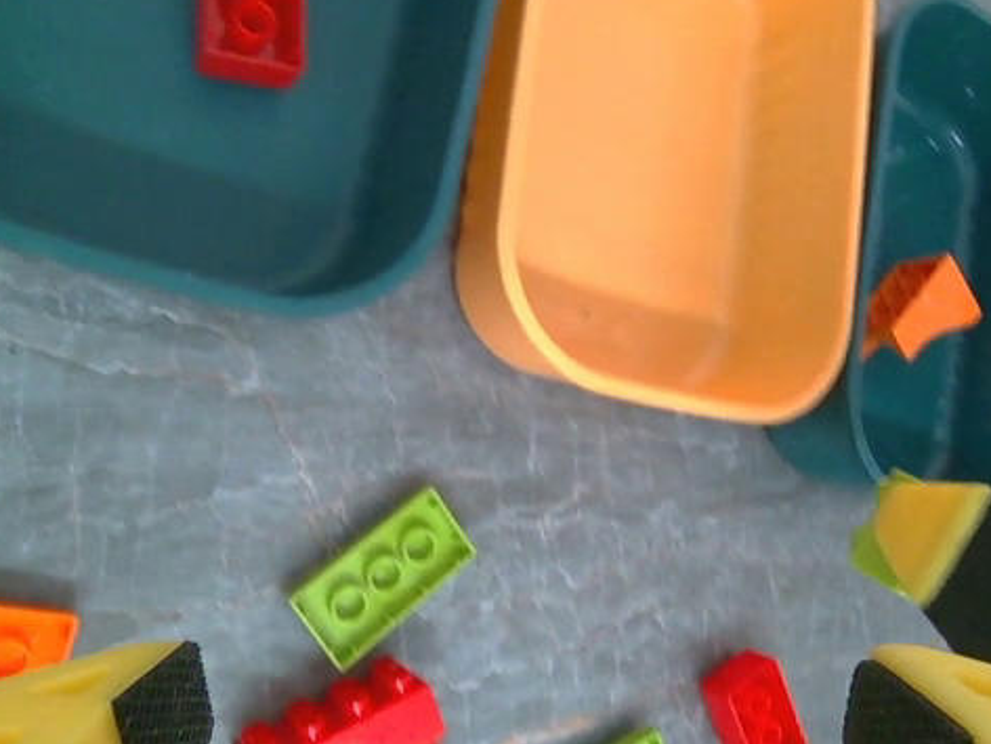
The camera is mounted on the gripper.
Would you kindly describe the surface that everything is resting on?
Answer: It is a grey surface with a stone-like pattern of pale, irregular veins.
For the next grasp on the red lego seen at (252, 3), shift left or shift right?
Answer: left
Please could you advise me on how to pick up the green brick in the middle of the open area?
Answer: Grip it gently by its long sides.
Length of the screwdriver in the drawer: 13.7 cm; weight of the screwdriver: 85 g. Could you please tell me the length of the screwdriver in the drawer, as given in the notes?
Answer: 13.7 cm
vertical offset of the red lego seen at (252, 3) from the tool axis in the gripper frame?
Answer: up by 65 millimeters
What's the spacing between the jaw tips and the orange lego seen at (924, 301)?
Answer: 382 millimeters
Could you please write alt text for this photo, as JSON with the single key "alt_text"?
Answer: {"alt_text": "Colourful toy building bricks and plastic containers seen from above, with parts of a yellow and black gripper at the edges."}
